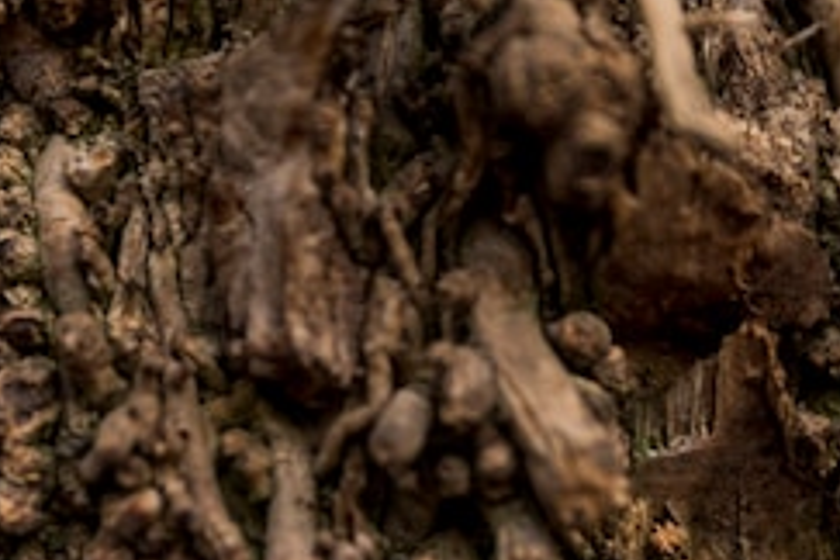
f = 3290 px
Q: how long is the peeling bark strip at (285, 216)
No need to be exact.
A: Around 5 cm
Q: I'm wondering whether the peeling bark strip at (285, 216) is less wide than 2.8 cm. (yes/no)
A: Yes
